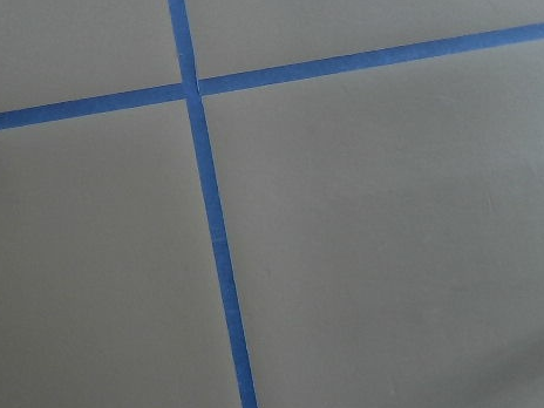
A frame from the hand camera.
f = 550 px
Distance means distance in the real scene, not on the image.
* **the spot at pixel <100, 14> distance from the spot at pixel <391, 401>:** 30.0 cm
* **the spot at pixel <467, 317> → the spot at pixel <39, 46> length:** 31.2 cm
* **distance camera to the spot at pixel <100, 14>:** 31.9 cm
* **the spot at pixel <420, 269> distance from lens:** 34.8 cm
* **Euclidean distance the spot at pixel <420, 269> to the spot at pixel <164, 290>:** 16.1 cm
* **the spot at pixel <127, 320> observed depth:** 33.7 cm
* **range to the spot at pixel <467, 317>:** 35.3 cm
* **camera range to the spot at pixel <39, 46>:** 31.8 cm
